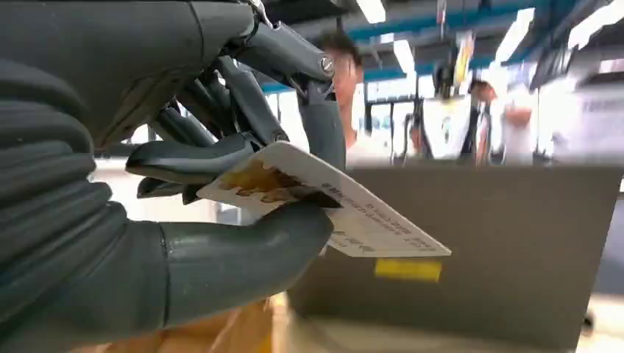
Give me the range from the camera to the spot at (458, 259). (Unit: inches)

The depth is 13.1 in.

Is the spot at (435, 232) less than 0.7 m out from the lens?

yes

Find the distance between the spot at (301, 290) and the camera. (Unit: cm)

Close to 41.5 cm.

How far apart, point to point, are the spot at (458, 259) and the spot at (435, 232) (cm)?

My estimate is 3.9 cm.

